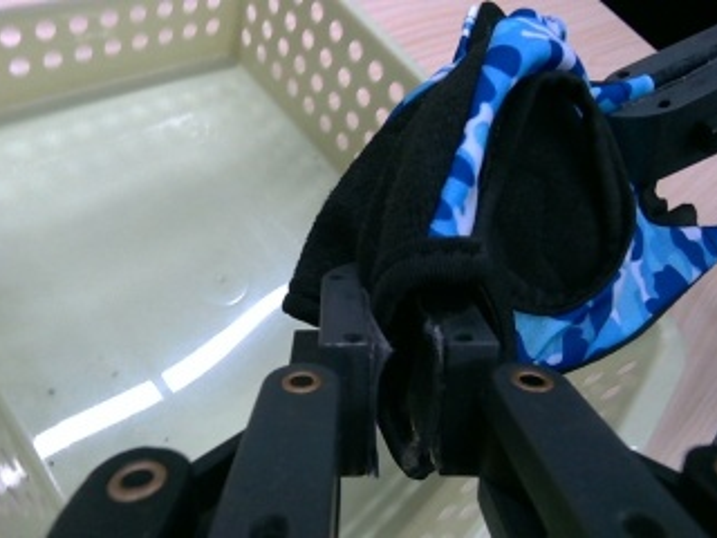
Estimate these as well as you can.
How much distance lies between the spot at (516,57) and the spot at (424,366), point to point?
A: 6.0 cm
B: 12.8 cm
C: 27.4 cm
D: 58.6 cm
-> A
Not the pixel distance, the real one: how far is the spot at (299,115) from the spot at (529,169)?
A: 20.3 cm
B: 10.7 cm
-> A
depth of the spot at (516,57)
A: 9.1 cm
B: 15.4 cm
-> A
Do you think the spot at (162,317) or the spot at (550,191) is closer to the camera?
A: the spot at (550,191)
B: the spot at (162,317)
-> A
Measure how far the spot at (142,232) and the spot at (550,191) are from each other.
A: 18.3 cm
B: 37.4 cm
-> A
